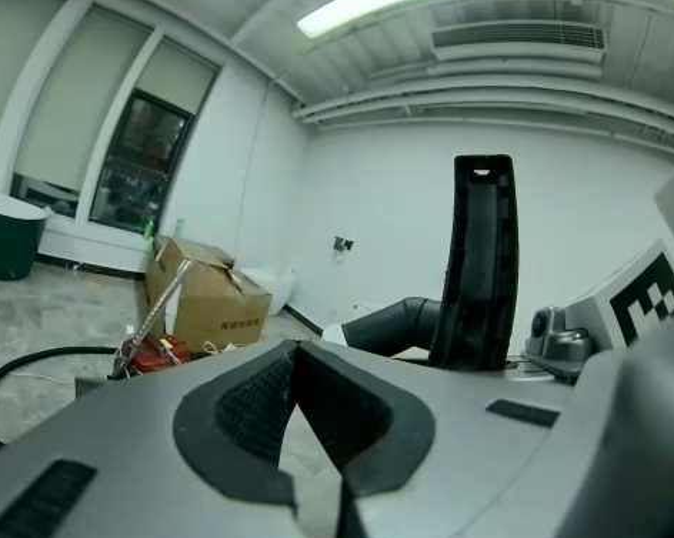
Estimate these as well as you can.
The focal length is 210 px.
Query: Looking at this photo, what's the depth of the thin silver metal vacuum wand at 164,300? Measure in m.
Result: Around 0.582 m.
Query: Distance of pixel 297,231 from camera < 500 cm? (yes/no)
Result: yes
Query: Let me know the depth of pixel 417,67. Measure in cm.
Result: Depth: 145.2 cm.
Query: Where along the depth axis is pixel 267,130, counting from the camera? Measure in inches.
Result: Looks like 85.1 in.
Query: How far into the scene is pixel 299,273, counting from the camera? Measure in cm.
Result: That's 255.1 cm.
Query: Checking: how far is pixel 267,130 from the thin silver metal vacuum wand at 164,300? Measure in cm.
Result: Looks like 240.1 cm.
